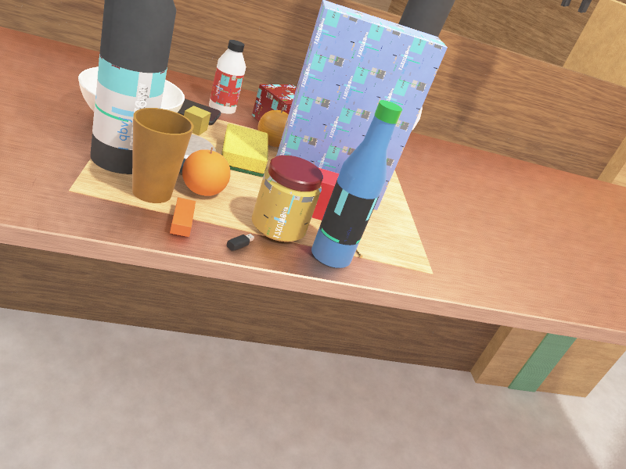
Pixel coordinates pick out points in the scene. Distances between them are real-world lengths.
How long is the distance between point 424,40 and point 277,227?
343mm

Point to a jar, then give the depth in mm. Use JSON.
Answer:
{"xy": [287, 198], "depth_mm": 723}

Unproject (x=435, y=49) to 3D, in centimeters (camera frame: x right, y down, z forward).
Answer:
(17.8, -26.8, 78.8)

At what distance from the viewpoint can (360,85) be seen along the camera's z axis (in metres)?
0.813

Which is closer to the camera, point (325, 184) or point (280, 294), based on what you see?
point (325, 184)

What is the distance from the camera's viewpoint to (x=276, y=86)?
1099 millimetres

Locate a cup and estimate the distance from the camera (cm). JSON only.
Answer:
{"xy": [158, 152], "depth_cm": 69.9}

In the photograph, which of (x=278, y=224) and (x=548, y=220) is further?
(x=548, y=220)

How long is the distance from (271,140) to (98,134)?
1.059 ft

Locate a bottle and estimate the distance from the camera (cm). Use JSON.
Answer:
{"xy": [228, 78], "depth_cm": 104.6}

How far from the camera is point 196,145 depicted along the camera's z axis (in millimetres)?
853

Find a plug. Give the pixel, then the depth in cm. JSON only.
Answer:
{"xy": [239, 241], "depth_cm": 71.9}

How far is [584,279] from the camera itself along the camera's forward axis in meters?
0.960

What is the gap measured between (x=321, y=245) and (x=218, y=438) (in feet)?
3.338

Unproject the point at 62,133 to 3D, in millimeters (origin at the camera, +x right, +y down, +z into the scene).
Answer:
(-385, -155, 833)

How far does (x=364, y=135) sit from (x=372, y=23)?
0.170m

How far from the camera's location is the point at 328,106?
830mm

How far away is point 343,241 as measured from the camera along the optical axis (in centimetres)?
73.0

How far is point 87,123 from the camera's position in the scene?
883 mm

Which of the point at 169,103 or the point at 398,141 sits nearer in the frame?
the point at 398,141

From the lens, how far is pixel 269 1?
4.161 feet
